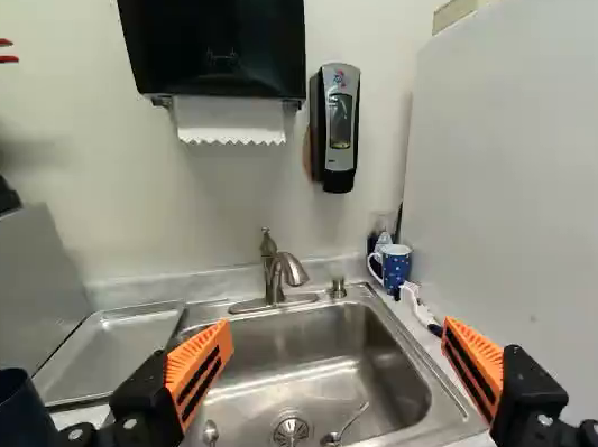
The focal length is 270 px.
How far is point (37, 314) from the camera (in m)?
0.533
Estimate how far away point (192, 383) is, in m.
0.135
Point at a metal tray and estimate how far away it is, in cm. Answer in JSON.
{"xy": [113, 342], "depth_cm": 64.5}
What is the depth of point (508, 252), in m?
0.482
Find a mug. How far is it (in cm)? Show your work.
Location: (395, 255)
Edges: (381, 250), (406, 279)
Size in pixels = √((406 - 381)² + (279 - 250)²) = 38 px
True size ≈ 11.4 cm
Distance from the camera = focal length × true size / size in pixels = 270 × 11.4 / 38 = 81.0 cm
